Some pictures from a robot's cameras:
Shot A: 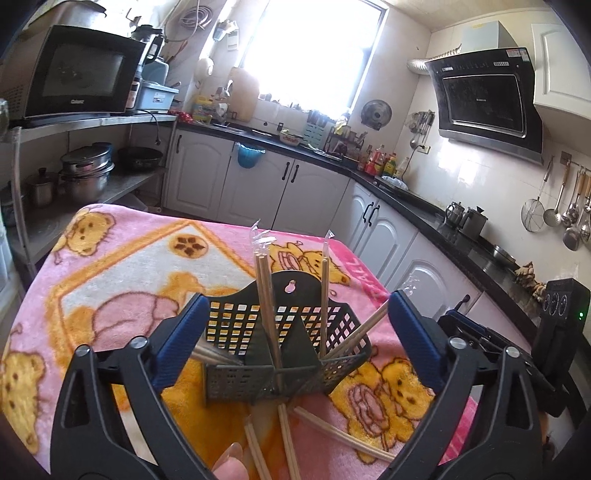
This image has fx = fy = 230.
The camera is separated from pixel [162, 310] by 11.5 inches.
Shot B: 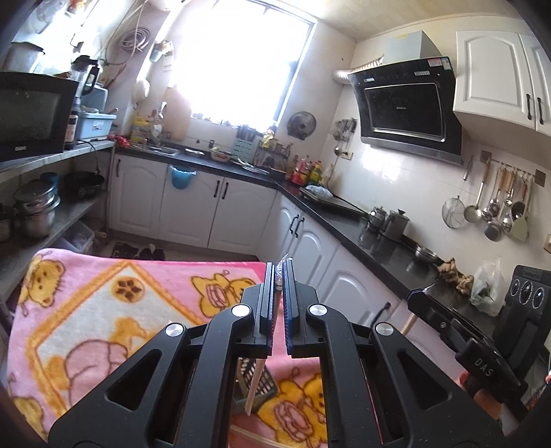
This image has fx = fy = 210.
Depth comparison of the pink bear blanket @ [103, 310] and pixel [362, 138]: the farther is pixel [362, 138].
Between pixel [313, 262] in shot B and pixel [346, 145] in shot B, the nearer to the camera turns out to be pixel [313, 262] in shot B.
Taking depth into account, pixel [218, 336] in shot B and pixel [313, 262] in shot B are 40.0 inches apart.
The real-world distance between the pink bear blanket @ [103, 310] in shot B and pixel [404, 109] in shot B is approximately 63.6 inches.
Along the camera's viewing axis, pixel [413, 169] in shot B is 44.3 inches out.
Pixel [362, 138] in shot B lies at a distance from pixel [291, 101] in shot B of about 33.1 inches.
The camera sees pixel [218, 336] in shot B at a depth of 2.5 inches.
